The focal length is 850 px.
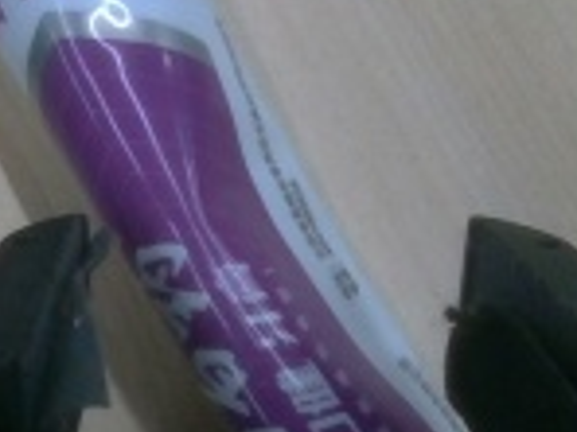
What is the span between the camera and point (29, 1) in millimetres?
114

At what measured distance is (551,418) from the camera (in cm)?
8.0

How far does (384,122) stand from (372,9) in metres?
0.021

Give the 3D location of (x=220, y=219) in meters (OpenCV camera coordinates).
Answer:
(-0.008, 0.000, 0.095)

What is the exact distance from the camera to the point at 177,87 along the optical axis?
3.84 inches

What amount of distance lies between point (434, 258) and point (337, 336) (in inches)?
2.03

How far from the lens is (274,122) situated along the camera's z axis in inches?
5.10

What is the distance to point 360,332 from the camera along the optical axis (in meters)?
0.102

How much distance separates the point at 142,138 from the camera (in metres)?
0.095

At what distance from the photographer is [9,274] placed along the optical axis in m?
0.082

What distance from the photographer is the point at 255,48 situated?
14.5cm

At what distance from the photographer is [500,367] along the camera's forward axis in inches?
3.56

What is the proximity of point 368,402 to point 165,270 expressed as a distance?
1.07 inches

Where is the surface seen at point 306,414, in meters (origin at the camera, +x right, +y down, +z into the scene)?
(0.002, 0.022, 0.095)

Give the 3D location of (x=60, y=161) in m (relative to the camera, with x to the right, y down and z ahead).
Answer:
(-0.037, -0.009, 0.133)

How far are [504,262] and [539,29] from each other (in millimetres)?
82
